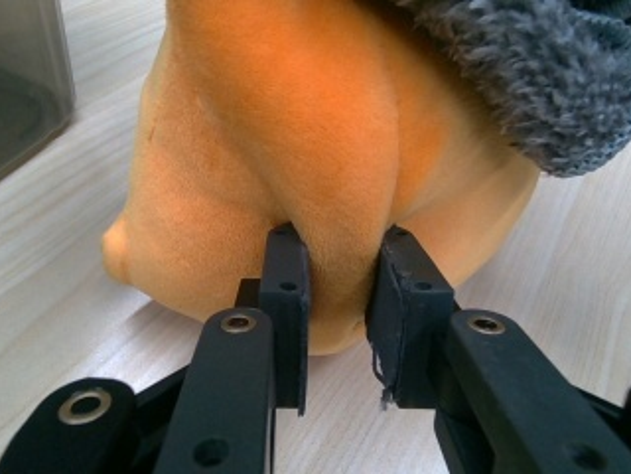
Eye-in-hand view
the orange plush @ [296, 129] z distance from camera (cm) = 8
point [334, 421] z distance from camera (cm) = 14
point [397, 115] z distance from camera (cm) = 10
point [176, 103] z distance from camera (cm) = 9
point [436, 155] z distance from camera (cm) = 11
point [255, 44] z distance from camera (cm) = 8
